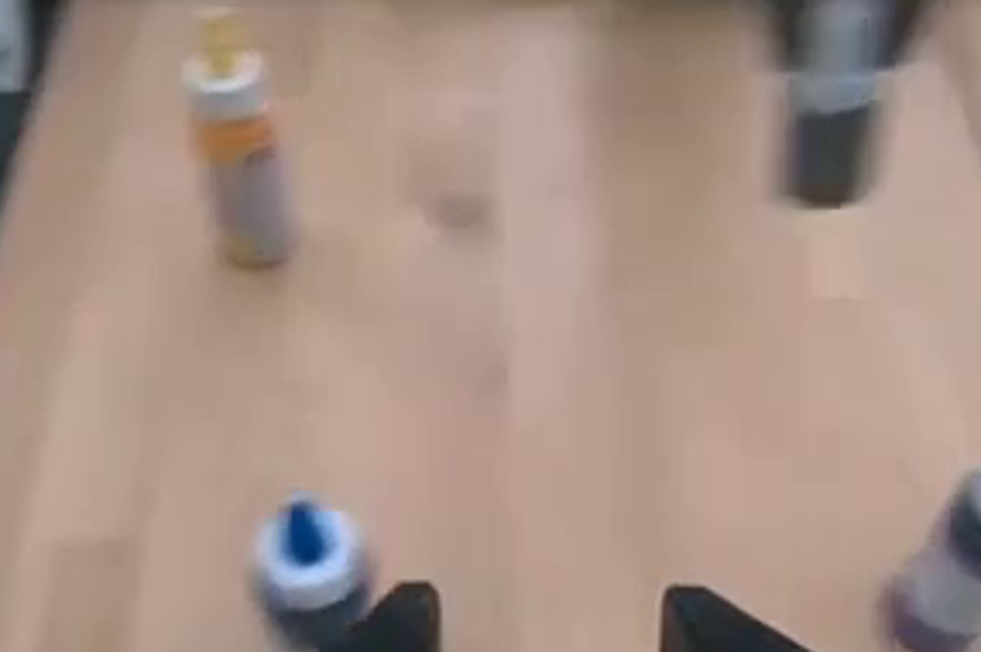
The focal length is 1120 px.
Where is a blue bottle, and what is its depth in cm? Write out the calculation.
Position in the image: (306, 557)
Edge pixels: (266, 610), (354, 533)
Size in pixels = √((354 − 266)² + (610 − 533)²) = 117 px
Physical size ≈ 3.5 cm
Distance = focal length × physical size / size in pixels = 1120 × 3.5 / 117 = 33.5 cm
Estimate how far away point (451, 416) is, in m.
0.463
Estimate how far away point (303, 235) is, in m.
0.521
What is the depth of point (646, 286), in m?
0.502
